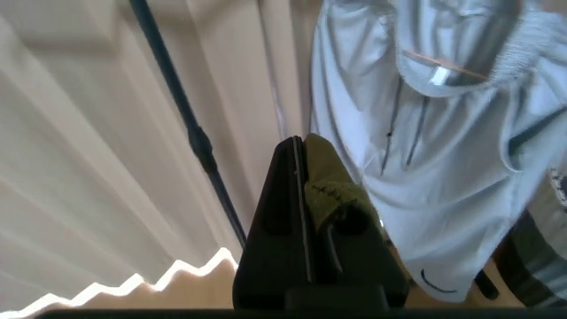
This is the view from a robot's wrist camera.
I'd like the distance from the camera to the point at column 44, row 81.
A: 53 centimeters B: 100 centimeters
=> A
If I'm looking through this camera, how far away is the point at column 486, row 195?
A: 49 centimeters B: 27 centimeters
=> A
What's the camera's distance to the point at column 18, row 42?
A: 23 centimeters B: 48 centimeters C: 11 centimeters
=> B
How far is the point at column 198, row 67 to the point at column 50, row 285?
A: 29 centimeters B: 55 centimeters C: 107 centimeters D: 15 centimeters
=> C
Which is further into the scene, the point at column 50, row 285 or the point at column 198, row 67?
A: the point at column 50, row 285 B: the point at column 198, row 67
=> A
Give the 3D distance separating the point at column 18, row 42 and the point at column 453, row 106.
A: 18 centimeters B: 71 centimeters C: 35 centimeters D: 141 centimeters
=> B
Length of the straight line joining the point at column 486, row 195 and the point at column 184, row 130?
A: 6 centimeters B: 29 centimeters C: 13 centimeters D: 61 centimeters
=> D
